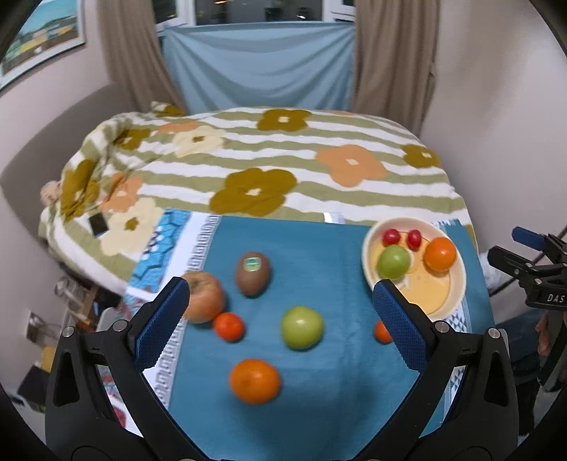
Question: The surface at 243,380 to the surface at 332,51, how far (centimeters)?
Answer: 161.3 centimeters

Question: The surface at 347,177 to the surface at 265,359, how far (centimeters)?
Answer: 68.6 centimeters

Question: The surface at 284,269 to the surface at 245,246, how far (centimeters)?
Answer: 7.9 centimeters

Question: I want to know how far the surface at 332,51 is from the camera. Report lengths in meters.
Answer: About 1.107 meters.

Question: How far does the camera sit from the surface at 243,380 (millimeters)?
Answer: 187 millimeters, roughly.

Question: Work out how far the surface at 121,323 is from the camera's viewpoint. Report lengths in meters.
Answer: It's roughly 0.061 meters from the lens.

